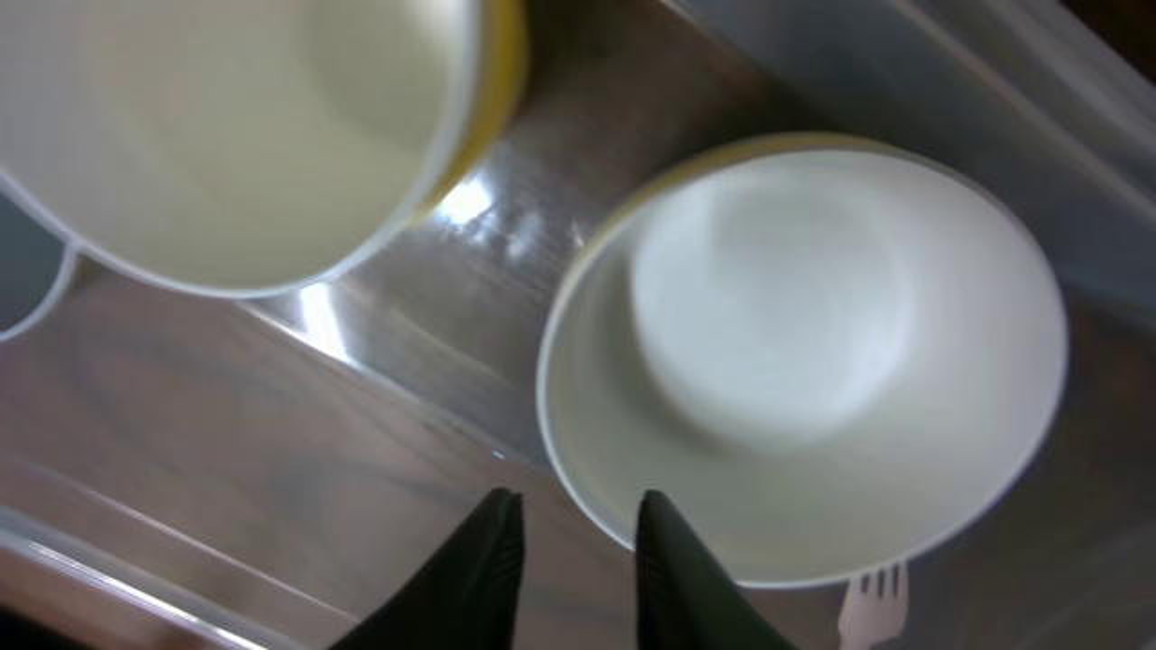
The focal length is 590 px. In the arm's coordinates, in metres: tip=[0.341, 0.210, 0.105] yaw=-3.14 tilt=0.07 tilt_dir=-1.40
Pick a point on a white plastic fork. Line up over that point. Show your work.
White plastic fork: at (873, 620)
Going straight down, the gripper lands at: (578, 315)
Offset right in the picture ≈ 0.131 m
Offset up in the picture ≈ -0.145 m
Picture right, in the arm's axes = (cos(yaw), sin(yaw)) = (cos(-3.14), sin(-3.14)) = (-1.000, -0.002)
Picture up, in the arm's axes = (-sin(yaw), cos(yaw)) = (0.002, -1.000)
Move = offset right * picture right + offset up * picture up = 0.131 * (-1.000, -0.002) + (-0.145) * (0.002, -1.000) = (-0.131, 0.145) m
Goal = tip + move = (0.341, 0.210) + (-0.131, 0.145) = (0.210, 0.355) m
Distance to move = sqrt((-0.131)^2 + 0.145^2) = 0.195 m
Lined up before moving (within 0.02 m)? 0.195 >= 0.02, so no
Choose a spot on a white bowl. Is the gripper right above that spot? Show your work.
White bowl: at (828, 399)
Going straight down, the gripper lands at: (578, 315)
Offset right in the picture ≈ 0.090 m
Offset up in the picture ≈ -0.034 m
Picture right, in the arm's axes = (cos(yaw), sin(yaw)) = (cos(-3.14), sin(-3.14)) = (-1.000, -0.002)
Picture up, in the arm's axes = (-sin(yaw), cos(yaw)) = (0.002, -1.000)
Move = offset right * picture right + offset up * picture up = 0.090 * (-1.000, -0.002) + (-0.034) * (0.002, -1.000) = (-0.090, 0.034) m
Goal = tip + move = (0.341, 0.210) + (-0.090, 0.034) = (0.251, 0.244) m
Distance to move = sqrt((-0.090)^2 + 0.034^2) = 0.096 m
Lined up (within 0.02 m)? 0.096 >= 0.02, so no
